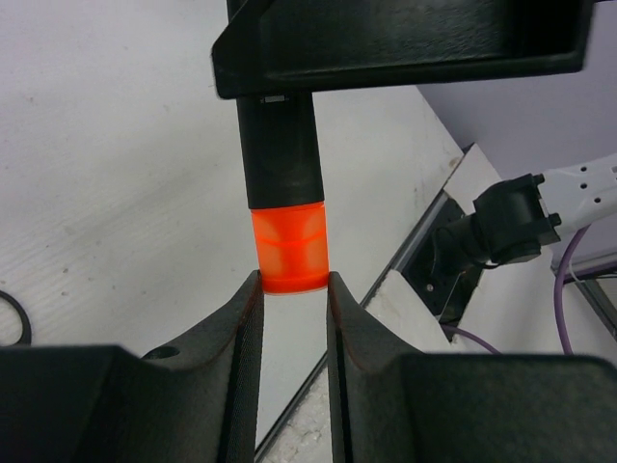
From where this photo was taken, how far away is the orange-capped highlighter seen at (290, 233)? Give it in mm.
From the lens, the orange-capped highlighter seen at (290, 233) is about 131 mm away.
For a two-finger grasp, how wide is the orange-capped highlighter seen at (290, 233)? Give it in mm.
The breadth of the orange-capped highlighter seen at (290, 233) is about 25 mm.
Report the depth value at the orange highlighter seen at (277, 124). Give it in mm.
From the lens, the orange highlighter seen at (277, 124) is about 124 mm away.
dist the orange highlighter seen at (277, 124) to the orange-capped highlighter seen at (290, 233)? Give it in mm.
The orange highlighter seen at (277, 124) and the orange-capped highlighter seen at (290, 233) are 37 mm apart.
